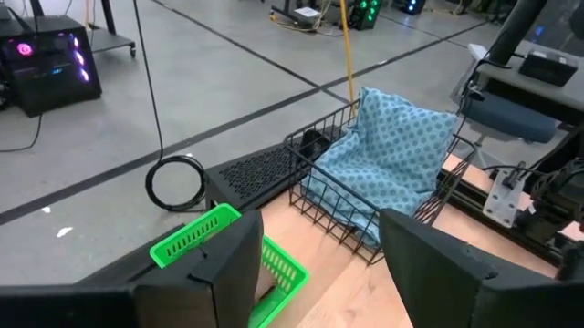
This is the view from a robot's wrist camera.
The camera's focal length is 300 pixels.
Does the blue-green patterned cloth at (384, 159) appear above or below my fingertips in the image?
The blue-green patterned cloth at (384, 159) appears above the fingertips in the image.

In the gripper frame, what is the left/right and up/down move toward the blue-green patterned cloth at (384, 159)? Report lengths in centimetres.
It's 15.0 cm to the right and 11.3 cm down in the gripper's frame.

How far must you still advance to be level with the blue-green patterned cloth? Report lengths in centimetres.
Roughly 40.8 cm ahead of the tips.

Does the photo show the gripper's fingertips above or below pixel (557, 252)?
The gripper's fingertips appear above pixel (557, 252) in the photo.

